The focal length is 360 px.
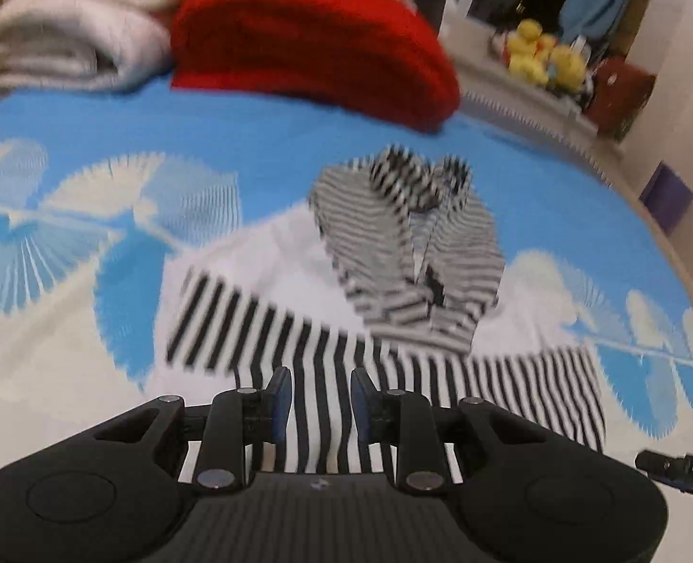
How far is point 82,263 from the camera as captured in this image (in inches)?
10.63

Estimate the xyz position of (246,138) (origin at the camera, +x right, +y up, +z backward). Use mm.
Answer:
(-145, 211, -478)

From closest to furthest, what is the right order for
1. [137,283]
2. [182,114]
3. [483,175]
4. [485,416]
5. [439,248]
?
[485,416], [137,283], [439,248], [182,114], [483,175]

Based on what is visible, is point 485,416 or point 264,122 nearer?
point 485,416

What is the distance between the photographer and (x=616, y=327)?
1.437 feet

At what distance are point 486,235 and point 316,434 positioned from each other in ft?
1.120

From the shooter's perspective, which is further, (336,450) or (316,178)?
(316,178)

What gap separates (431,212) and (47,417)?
47.1cm

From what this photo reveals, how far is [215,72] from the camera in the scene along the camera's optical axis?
0.558 m

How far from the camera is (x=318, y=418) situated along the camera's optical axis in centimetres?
24.8

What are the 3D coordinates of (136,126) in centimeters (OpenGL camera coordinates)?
(-32.5, 24.7, -44.6)

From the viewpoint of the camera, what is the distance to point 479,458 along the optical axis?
6.9 cm

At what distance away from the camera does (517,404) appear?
294 mm

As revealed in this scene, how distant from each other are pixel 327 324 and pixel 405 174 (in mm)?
235

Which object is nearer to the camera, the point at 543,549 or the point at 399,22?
the point at 543,549

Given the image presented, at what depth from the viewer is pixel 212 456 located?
2.53 inches

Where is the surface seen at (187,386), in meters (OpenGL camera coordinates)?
(-0.111, -0.074, -0.224)

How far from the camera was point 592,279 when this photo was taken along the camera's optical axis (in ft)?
1.643

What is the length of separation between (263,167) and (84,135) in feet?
1.009

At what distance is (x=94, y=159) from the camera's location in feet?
1.221

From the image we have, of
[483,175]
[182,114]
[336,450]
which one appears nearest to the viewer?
[336,450]

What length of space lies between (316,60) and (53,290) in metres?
0.548

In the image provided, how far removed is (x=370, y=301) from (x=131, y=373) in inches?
8.61
